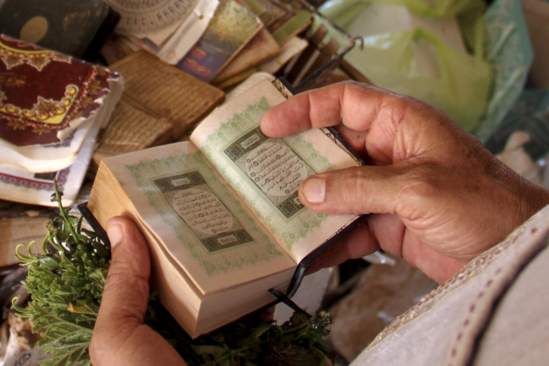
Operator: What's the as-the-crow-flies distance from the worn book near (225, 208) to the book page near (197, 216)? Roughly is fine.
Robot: approx. 2 cm
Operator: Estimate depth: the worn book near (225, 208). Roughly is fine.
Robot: approx. 33 cm
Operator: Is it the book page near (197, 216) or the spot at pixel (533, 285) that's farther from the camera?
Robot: the book page near (197, 216)
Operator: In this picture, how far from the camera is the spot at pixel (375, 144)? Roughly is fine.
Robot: approx. 38 cm
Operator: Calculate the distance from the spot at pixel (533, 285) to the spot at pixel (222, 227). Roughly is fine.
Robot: approx. 17 cm
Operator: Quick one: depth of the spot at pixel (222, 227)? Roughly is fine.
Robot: approx. 32 cm
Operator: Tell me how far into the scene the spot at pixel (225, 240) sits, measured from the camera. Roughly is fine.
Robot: approx. 31 cm
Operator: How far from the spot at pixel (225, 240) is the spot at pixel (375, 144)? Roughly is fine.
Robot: approx. 13 cm
